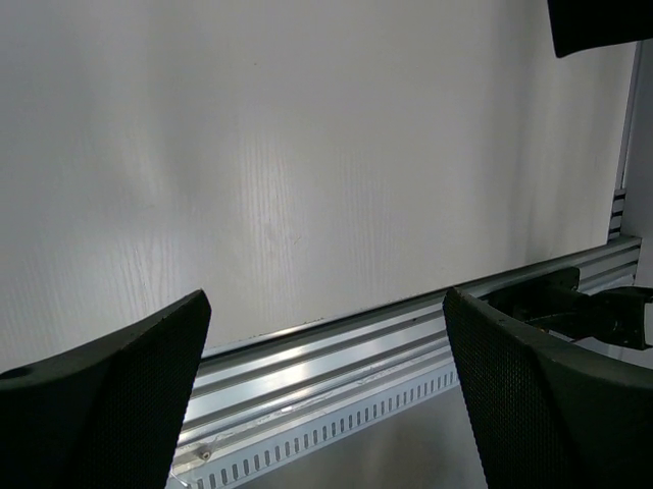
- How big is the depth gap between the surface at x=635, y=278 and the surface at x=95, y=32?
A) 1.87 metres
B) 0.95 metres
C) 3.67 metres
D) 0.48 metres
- D)
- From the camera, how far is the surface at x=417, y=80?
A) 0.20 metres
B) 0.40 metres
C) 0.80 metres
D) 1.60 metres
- B)
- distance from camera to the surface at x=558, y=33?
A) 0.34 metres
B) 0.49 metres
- B)
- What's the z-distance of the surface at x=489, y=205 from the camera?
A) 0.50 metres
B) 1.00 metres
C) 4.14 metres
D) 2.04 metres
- A)
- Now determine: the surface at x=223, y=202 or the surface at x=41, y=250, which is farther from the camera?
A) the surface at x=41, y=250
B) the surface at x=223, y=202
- B)
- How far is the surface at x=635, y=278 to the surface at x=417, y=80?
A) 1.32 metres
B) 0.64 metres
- B)
